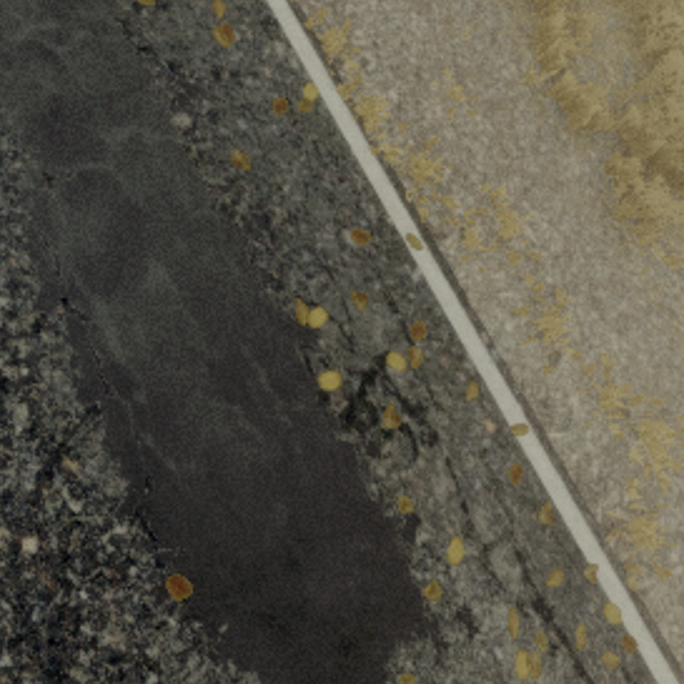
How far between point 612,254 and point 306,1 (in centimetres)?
327

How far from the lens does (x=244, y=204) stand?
197 inches

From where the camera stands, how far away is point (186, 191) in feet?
15.7

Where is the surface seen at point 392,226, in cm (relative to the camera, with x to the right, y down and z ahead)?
(33, -83, 566)

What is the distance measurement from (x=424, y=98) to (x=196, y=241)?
2.48 meters

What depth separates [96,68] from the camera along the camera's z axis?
4.55m

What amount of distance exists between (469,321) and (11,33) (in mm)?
3632

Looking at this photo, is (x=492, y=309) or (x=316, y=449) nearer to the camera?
(x=316, y=449)

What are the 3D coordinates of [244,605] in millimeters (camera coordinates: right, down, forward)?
(-557, 1338, 4650)

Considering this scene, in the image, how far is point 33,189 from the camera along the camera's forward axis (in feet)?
14.0

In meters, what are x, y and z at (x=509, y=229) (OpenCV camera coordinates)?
(1.24, -0.89, 6.25)

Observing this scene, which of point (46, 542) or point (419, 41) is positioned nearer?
point (46, 542)

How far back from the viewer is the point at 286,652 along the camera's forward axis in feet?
15.6

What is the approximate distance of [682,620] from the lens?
21.8 ft

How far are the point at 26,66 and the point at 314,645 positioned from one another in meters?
3.62

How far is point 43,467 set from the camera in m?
4.15

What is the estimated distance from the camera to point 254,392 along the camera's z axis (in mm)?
4855

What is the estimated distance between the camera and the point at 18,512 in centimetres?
406

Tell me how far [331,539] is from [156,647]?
1149 millimetres

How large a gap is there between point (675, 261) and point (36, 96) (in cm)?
541

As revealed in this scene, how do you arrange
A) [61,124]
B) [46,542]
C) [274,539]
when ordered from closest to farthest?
[46,542], [61,124], [274,539]

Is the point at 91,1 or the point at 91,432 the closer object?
the point at 91,432

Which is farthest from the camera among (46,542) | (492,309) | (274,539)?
(492,309)
